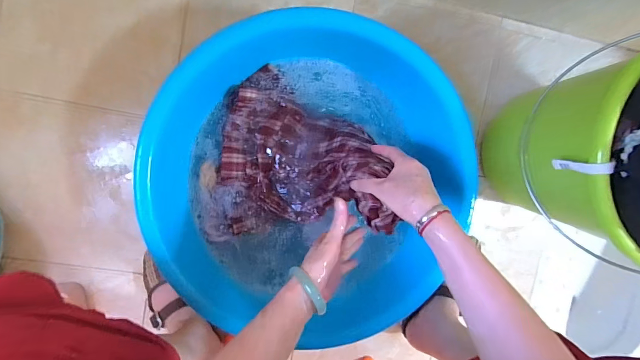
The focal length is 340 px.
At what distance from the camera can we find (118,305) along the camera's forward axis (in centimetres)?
63.2

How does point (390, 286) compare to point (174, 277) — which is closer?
point (174, 277)

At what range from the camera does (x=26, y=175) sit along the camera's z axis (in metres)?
0.602

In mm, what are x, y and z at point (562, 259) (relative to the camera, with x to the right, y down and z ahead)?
(560, 184, 778)

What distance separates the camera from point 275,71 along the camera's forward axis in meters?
0.568

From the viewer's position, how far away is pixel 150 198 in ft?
1.558

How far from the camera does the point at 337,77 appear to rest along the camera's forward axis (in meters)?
0.584

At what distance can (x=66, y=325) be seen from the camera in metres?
0.308

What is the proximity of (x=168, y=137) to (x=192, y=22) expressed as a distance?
0.774ft

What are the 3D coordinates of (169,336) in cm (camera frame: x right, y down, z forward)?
(-23.6, 24.6, 52.9)

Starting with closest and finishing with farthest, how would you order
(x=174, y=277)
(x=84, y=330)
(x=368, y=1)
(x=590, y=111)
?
(x=84, y=330) < (x=590, y=111) < (x=174, y=277) < (x=368, y=1)

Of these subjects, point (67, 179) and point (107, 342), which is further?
point (67, 179)

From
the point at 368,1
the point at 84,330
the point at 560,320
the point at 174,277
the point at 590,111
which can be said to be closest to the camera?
the point at 84,330

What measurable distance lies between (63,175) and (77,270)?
17.7cm

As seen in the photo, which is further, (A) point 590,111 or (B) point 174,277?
(B) point 174,277

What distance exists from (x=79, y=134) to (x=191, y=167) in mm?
226

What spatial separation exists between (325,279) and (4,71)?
2.109 feet

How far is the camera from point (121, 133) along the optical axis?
619 millimetres

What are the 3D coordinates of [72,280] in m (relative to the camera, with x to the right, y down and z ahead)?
(-0.459, 0.186, 0.623)

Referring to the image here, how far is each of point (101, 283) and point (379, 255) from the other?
0.518 m

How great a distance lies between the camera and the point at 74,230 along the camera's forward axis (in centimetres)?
62.6

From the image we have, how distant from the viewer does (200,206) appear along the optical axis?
57.5cm

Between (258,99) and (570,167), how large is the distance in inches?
18.11
